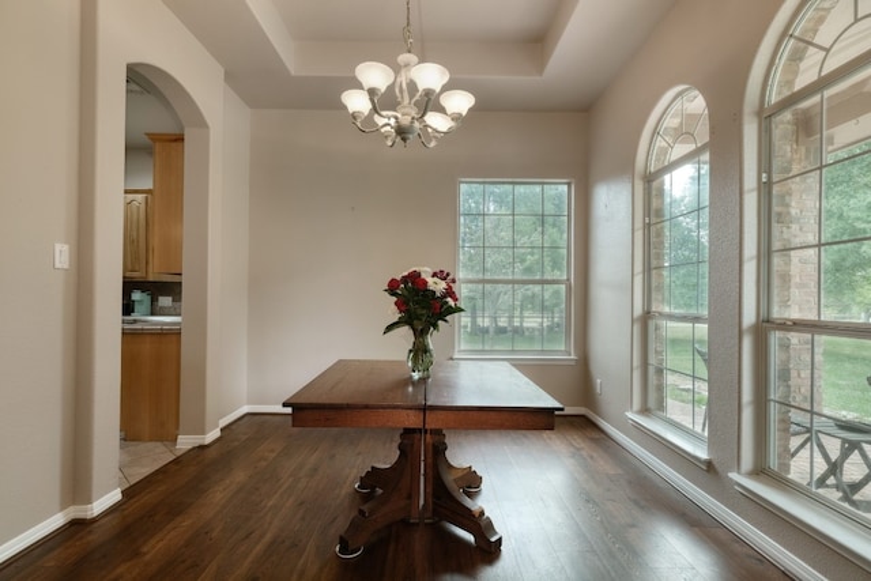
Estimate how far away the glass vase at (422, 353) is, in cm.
234.6
